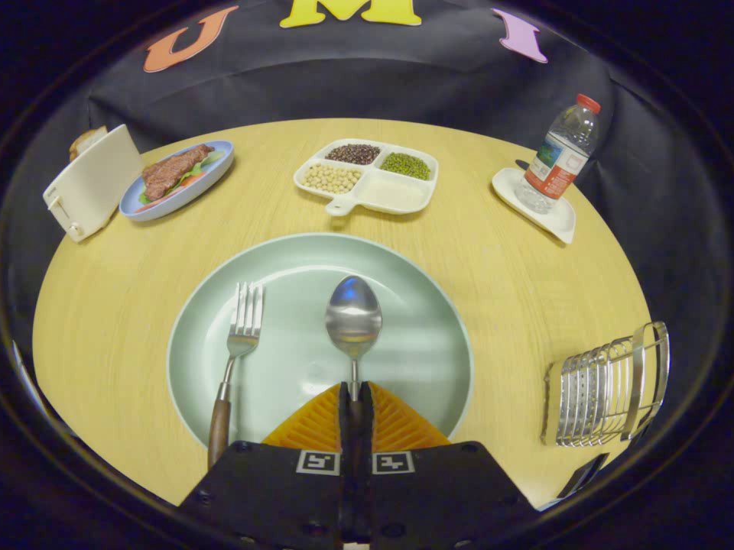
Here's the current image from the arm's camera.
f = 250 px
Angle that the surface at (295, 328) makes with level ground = 2°
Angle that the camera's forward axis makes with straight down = 31°
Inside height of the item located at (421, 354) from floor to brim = 2.3 cm
